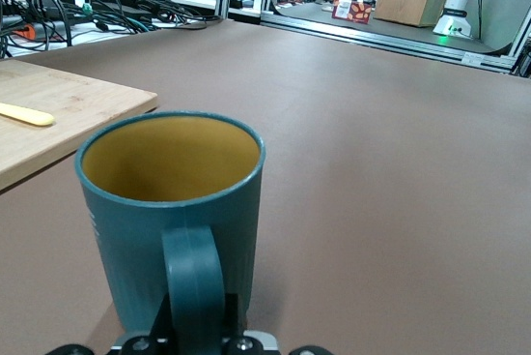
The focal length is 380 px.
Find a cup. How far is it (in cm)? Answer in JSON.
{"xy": [171, 179], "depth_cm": 19.7}
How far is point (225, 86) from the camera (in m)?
0.610
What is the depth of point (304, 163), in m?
0.397
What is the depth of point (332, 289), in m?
0.237
